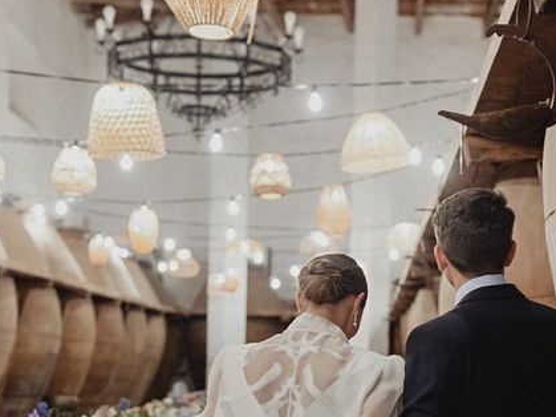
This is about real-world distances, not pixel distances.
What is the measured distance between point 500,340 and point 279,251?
50.2ft

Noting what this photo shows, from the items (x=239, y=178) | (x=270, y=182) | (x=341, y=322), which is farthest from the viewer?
(x=239, y=178)

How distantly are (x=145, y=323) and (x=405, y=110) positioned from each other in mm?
5026

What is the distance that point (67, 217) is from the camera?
1670 cm

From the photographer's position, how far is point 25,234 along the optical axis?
11.0 m

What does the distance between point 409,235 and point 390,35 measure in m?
3.28

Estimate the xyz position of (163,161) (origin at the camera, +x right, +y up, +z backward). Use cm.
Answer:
(-194, 80, -1827)

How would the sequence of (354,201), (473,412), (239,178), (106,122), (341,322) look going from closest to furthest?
1. (473,412)
2. (341,322)
3. (106,122)
4. (354,201)
5. (239,178)

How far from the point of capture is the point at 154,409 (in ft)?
28.4

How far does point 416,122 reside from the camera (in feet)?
53.1

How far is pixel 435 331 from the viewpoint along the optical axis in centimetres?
205

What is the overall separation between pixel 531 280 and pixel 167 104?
35.9ft

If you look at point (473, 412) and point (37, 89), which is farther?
point (37, 89)

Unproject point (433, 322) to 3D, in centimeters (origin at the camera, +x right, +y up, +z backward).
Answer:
(31, -22, -208)

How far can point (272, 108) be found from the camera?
17349mm

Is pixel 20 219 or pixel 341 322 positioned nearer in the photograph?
pixel 341 322

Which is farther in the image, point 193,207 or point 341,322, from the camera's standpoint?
point 193,207

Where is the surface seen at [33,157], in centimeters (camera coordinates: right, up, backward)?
(-329, 69, -1455)

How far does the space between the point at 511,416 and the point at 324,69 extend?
610 inches

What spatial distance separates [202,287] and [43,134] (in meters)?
4.34

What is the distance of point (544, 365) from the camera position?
2042 mm

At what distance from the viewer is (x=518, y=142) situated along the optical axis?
3837 millimetres

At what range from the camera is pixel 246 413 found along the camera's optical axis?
246 cm
